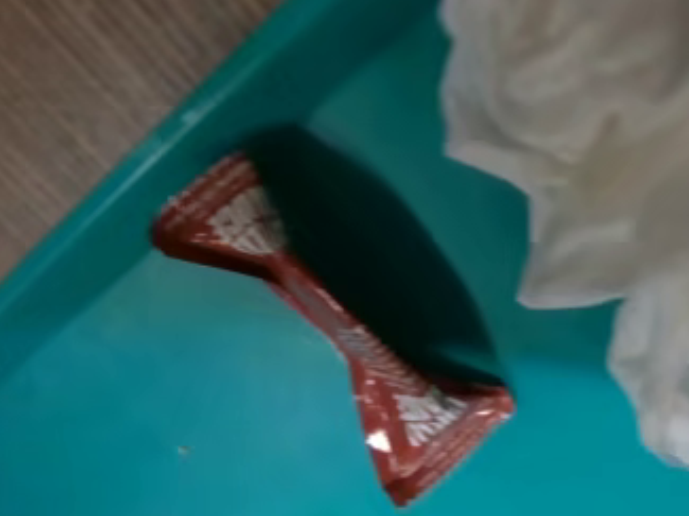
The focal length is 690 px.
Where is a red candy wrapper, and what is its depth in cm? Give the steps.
Pixel: (429, 419)
Opposite edges: (201, 179), (462, 458)
Size in the image = sqrt((462 - 201)**2 + (458 - 179)**2) = 382 px
True size ~ 8.3 cm
Depth = focal length * true size / size in the image = 690 * 8.3 / 382 = 15.0 cm
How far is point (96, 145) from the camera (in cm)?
15.2
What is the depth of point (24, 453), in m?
0.207
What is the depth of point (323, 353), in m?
0.170
